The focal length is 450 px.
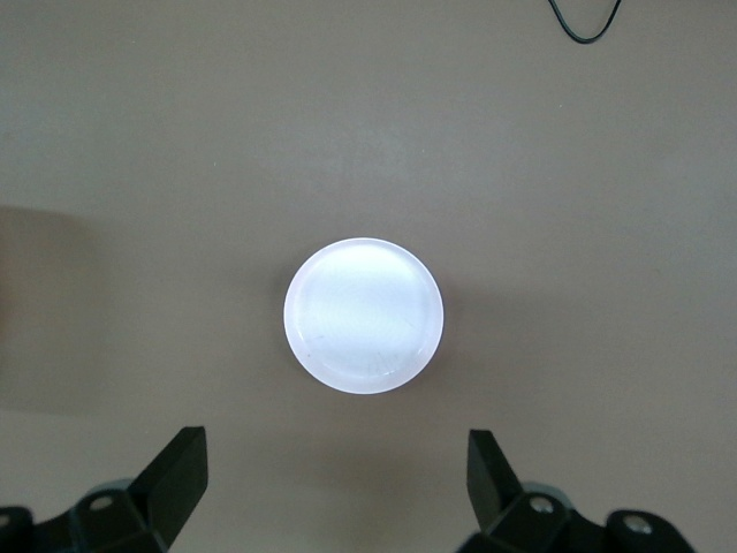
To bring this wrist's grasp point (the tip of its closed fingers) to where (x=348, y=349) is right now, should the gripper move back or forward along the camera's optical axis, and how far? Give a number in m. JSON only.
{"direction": "forward", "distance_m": 0.371}

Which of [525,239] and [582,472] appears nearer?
[525,239]

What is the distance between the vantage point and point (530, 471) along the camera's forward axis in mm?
557

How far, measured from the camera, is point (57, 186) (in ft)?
1.735

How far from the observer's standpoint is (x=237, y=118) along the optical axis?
1.672ft

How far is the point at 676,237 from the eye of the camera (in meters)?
0.510

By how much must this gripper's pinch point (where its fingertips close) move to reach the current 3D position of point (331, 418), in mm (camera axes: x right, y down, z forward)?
(-40, 116, 394)

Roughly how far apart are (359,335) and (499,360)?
17.1cm

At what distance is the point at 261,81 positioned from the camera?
0.503m

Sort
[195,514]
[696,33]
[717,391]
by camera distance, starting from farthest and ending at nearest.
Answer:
[195,514]
[717,391]
[696,33]

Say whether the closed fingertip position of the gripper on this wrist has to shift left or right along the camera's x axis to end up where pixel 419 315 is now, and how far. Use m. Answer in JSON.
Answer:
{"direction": "right", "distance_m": 0.068}

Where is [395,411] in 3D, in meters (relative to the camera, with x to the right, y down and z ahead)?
(0.030, 0.166, 0.553)

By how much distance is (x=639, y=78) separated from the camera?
1.599ft

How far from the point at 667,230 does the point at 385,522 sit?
1.629 feet

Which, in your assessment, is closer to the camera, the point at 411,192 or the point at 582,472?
the point at 411,192

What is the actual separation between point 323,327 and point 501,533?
1.463 feet

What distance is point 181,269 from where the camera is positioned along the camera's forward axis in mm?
538

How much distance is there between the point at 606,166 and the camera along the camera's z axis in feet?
1.646

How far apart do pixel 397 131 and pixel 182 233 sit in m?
0.281

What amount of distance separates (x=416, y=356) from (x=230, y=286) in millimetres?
238

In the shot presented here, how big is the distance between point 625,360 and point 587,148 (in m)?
0.255

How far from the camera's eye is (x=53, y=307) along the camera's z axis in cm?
55.1

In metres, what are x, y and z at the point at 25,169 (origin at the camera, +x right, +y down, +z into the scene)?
(-0.413, -0.130, 0.527)

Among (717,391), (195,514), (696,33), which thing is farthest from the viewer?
(195,514)

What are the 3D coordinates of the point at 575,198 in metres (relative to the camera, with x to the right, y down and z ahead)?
(0.233, -0.091, 0.508)

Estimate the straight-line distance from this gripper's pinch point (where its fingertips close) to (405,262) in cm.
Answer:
36.2
